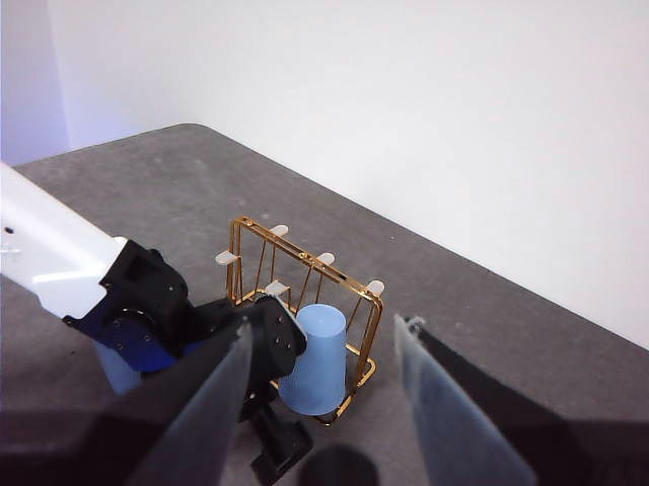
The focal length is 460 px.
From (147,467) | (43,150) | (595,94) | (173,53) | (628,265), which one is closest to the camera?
(147,467)

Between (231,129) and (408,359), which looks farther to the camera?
(231,129)

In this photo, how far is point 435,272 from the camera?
849 mm

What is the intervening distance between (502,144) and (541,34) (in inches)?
6.76

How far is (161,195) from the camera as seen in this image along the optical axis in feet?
2.893

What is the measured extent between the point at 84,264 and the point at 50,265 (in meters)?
0.023

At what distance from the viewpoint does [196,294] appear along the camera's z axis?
699 millimetres

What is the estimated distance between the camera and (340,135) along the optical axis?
3.094 ft

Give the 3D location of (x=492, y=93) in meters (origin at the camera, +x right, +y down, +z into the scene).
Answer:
(0.259, -0.241, 0.745)

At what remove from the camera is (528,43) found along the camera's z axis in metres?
0.685

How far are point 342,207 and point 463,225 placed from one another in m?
0.253

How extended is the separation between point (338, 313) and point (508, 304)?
431 millimetres

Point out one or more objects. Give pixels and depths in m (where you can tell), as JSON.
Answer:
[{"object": "rack", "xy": [305, 266]}, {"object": "cup", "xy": [317, 359], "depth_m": 0.491}]

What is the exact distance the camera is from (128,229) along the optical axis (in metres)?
0.788

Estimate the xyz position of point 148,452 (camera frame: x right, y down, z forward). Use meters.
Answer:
(-0.027, 0.031, 0.069)

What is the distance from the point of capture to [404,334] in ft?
0.413

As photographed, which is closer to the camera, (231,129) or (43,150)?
(231,129)

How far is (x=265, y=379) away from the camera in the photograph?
342 millimetres
